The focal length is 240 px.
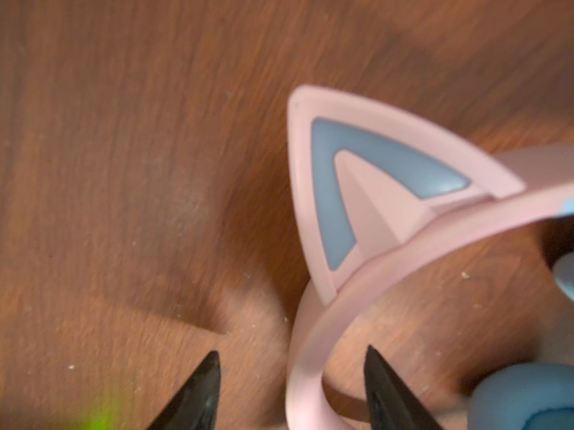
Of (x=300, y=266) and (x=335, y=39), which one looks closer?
(x=335, y=39)

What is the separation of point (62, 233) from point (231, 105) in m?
0.070

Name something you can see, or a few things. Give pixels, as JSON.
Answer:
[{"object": "pink band", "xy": [310, 372]}]

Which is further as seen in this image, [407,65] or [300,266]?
[300,266]

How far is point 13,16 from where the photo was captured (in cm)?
6.3

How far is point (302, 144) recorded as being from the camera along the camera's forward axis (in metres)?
0.073

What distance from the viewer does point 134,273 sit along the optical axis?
0.092 metres

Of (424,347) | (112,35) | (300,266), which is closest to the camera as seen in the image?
(112,35)

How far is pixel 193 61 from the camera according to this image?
6.9 cm

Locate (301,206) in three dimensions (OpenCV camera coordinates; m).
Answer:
(0.005, -0.002, 0.077)

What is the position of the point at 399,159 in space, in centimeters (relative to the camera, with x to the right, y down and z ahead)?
(3.3, -1.5, 7.0)

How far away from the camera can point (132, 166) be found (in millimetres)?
78

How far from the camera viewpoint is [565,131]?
3.21 inches

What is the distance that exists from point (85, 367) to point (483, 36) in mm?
187

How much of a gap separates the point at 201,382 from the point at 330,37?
10.5 centimetres

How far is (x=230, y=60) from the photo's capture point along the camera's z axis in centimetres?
6.9

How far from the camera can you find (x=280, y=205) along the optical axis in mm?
86
